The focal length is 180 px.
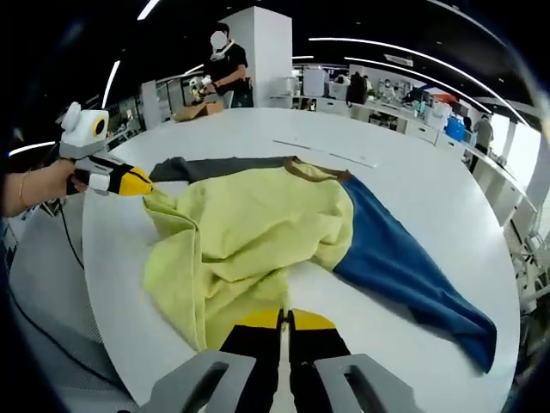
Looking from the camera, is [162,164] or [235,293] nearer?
[235,293]

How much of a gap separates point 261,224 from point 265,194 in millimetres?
81

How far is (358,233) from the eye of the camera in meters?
0.22

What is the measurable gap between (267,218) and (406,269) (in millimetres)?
185

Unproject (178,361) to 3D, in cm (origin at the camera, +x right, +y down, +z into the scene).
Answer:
(-9.5, 12.7, 11.1)

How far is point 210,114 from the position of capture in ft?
3.43

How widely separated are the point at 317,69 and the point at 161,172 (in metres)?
2.29

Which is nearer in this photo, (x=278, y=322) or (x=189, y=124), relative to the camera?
(x=278, y=322)

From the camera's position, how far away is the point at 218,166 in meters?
0.37

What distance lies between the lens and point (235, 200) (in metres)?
0.27

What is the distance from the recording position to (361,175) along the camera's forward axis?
34.1 centimetres

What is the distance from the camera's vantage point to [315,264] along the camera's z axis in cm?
19.4

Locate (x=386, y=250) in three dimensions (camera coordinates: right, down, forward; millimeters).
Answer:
(131, 34, 200)

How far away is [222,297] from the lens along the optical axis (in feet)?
0.51

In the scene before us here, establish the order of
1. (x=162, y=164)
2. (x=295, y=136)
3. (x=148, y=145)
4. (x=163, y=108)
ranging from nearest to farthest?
(x=162, y=164)
(x=295, y=136)
(x=148, y=145)
(x=163, y=108)

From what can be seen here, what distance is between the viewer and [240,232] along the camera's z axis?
0.21 metres

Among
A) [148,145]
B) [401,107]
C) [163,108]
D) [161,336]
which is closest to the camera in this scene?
[161,336]

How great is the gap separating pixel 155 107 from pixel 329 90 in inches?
205.83

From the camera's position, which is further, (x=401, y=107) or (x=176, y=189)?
(x=401, y=107)

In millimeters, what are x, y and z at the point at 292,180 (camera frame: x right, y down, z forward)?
(19, -76, 315)

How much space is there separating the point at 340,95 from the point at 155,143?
2071 millimetres

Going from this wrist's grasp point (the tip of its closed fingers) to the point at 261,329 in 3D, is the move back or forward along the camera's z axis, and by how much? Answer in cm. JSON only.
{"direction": "back", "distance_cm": 4.8}

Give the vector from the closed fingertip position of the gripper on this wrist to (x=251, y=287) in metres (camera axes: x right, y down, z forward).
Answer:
(-0.041, 0.006, 0.038)

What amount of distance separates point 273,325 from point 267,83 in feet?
9.83

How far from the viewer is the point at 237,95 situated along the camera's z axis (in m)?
1.24

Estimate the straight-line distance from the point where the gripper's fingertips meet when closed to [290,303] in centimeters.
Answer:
4.0

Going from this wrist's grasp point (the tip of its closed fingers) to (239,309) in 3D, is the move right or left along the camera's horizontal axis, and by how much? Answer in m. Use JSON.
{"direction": "left", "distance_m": 0.050}
